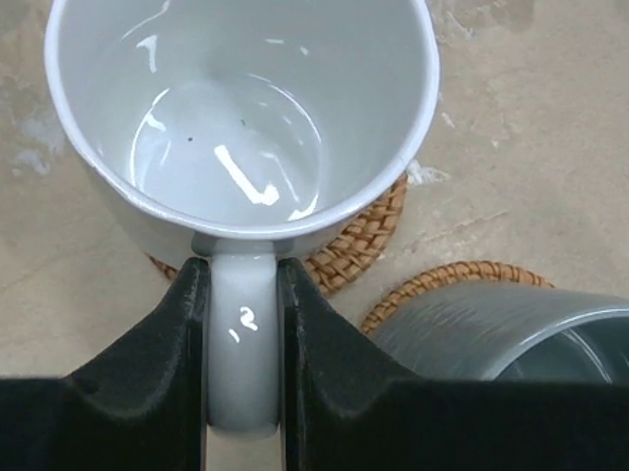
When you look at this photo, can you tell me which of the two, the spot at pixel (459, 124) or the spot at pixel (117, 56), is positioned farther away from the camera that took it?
spot at pixel (459, 124)
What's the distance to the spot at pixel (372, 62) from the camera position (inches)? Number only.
6.2
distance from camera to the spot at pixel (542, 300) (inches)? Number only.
6.5
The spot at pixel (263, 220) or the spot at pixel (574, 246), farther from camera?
spot at pixel (574, 246)
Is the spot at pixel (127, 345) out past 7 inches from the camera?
No.
